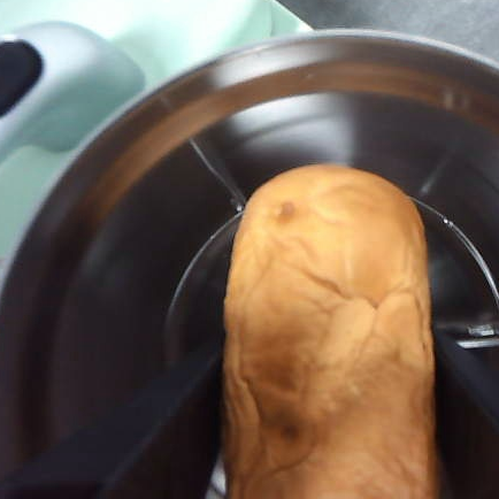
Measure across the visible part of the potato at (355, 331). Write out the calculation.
Actual size ≈ 3.9 cm
Opposite edges: (225, 331), (431, 331)
Size in pixels = 431 - 225 = 206 px
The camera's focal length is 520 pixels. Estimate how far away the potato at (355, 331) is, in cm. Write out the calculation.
Distance = focal length × actual size / size in pixels = 520 × 3.9 / 206 = 9.8 cm
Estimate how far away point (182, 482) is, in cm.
8.9
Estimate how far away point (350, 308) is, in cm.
9.6
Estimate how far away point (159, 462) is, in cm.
8.0
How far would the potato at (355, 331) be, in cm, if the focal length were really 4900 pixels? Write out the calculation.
Distance = focal length × actual size / size in pixels = 4900 × 3.9 / 206 = 92.8 cm
